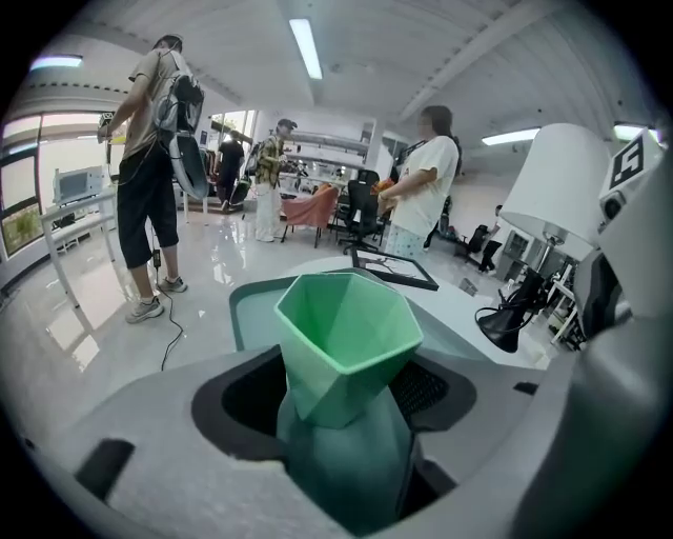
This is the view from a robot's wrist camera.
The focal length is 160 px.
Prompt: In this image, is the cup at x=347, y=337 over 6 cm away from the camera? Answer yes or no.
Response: Yes.

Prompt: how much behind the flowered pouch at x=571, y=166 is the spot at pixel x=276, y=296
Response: Not in the image.

